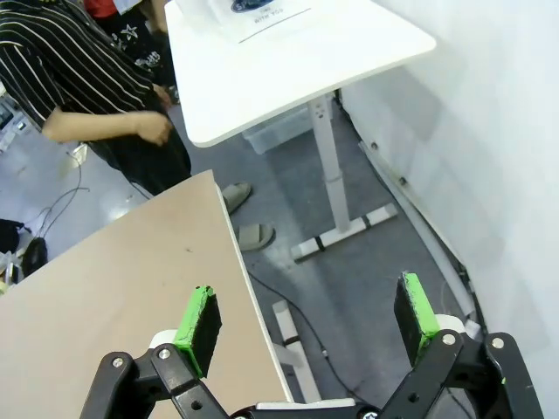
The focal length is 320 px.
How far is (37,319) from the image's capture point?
19.91 inches

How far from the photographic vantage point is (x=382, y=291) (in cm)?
125.4

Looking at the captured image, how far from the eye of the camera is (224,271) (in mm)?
456

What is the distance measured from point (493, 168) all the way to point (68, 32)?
110.3 centimetres

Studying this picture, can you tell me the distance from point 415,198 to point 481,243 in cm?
45.0

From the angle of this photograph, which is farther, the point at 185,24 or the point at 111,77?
the point at 185,24

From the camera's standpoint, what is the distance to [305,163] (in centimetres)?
169.3

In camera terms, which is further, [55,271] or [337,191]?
[337,191]

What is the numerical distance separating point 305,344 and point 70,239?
1.803 meters

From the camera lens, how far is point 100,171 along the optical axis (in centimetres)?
221.1

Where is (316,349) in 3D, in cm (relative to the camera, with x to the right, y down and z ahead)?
(14.9, 55.1, 121.0)

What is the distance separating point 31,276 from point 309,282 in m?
1.077

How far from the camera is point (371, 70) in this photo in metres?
0.600

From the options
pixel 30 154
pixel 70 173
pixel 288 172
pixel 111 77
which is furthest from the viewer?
pixel 30 154

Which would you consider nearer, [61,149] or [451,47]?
[451,47]

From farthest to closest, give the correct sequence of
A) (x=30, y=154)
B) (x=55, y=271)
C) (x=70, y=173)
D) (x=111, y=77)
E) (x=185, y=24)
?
1. (x=30, y=154)
2. (x=70, y=173)
3. (x=185, y=24)
4. (x=111, y=77)
5. (x=55, y=271)

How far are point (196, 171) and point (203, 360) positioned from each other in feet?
6.156

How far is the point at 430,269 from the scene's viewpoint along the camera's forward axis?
48.61 inches

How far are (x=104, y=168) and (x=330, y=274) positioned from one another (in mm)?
1924

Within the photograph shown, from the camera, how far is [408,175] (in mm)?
1279

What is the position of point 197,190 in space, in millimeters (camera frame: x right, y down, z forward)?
(-145, -43, 542)

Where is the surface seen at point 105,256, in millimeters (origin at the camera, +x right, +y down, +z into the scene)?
(-332, 78, 533)

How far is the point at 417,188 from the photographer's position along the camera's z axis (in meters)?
1.238
